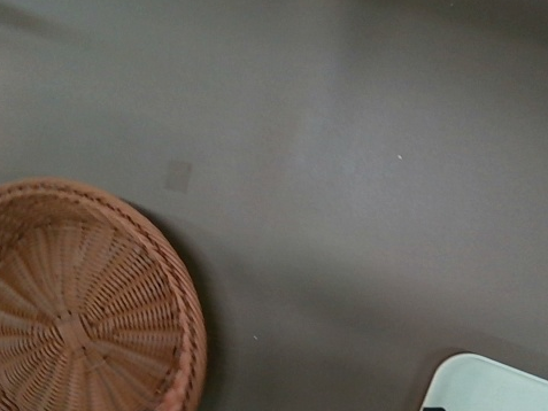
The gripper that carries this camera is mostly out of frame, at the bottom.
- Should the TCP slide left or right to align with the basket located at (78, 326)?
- For the basket, it's left.
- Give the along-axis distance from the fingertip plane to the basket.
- Still 27.2 cm.
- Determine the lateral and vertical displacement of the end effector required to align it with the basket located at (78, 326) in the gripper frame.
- It's 22.7 cm left and 6.7 cm down in the gripper's frame.
